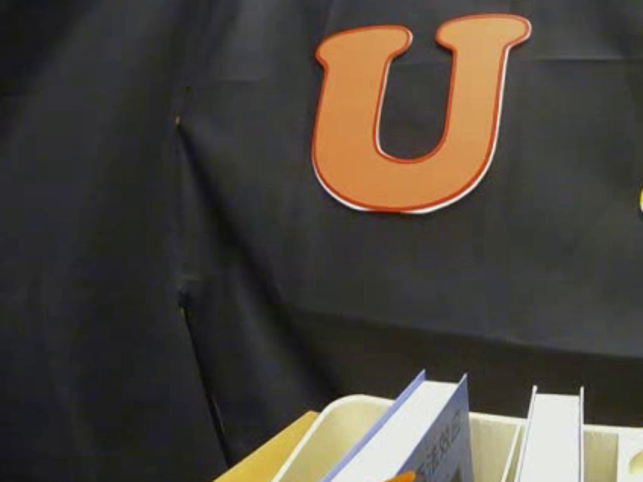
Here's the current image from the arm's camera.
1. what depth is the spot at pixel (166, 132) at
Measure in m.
approx. 0.808 meters
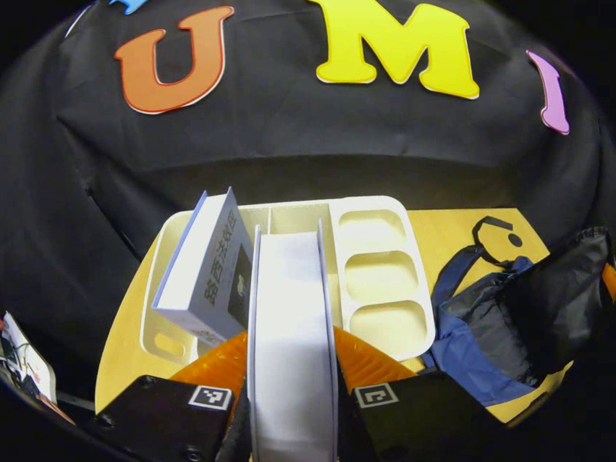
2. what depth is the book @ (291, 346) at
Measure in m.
approx. 0.100 meters
